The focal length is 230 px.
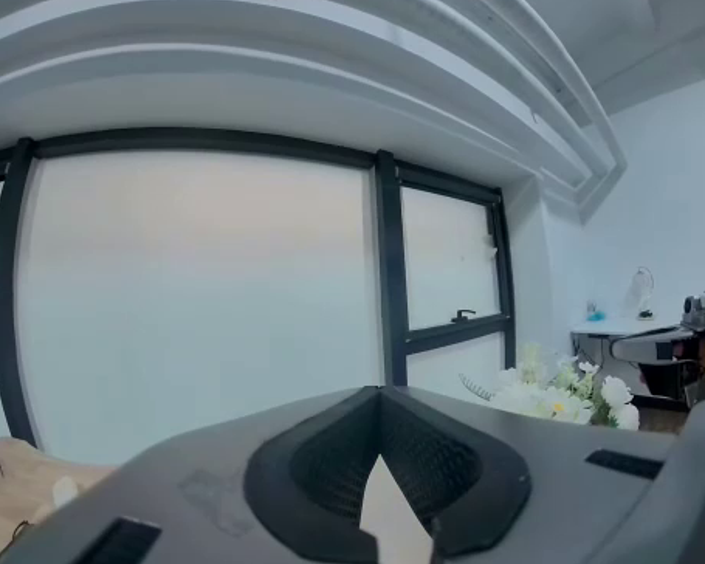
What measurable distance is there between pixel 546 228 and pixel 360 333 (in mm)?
1204

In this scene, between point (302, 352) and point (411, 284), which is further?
point (411, 284)

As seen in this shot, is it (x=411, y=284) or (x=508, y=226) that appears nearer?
(x=411, y=284)

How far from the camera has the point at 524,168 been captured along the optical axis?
1035 mm

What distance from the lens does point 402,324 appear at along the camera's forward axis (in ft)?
3.17

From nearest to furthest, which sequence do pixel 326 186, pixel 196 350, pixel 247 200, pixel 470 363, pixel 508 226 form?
pixel 196 350
pixel 247 200
pixel 326 186
pixel 470 363
pixel 508 226

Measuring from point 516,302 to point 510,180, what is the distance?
0.77 m

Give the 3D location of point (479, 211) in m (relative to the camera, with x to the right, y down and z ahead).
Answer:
(0.773, -0.432, 1.278)

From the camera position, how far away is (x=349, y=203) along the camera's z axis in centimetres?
98.6

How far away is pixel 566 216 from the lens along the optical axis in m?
1.38

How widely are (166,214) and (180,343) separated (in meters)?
0.45

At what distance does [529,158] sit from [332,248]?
4.212ft

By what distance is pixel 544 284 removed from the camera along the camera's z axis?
1102mm

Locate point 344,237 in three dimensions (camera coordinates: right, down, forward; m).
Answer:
(-0.033, -0.184, 0.968)

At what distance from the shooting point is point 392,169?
996 mm

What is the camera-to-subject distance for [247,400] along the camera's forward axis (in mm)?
776

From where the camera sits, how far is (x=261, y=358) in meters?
0.81

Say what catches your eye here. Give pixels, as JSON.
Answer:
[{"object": "flowers", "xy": [561, 397]}]
